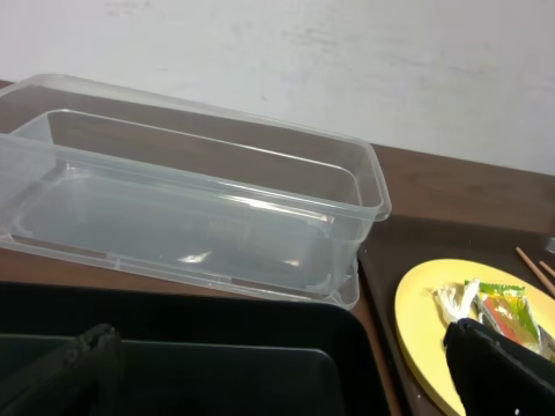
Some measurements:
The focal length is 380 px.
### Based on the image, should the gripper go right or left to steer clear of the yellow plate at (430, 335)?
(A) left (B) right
A

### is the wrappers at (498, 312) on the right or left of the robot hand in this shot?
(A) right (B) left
A

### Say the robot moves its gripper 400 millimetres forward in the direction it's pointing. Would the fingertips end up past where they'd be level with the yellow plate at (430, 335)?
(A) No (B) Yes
B

